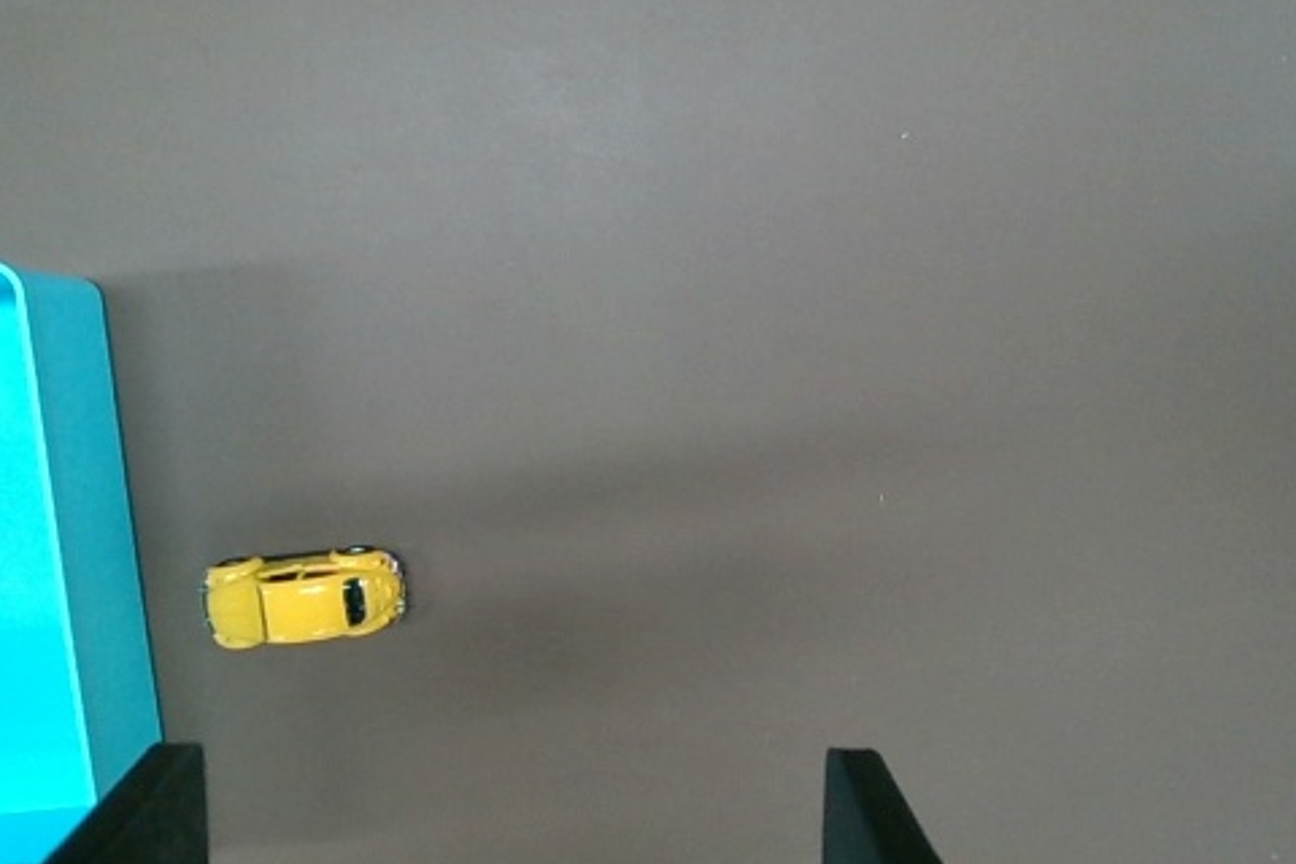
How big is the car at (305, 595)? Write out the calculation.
Real size ~ 9.5 cm
Opposite edges: (207, 606), (403, 585)
Size in the image = sqrt((403 - 207)**2 + (606 - 585)**2) = 197 px
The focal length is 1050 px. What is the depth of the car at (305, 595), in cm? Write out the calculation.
Depth = focal length * real size / size in the image = 1050 * 9.5 / 197 = 50.6 cm
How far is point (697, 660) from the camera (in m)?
0.566
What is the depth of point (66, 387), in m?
0.476
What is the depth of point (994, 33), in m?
0.526
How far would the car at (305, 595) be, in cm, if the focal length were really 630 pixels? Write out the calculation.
Depth = focal length * real size / size in the image = 630 * 9.5 / 197 = 30.4 cm
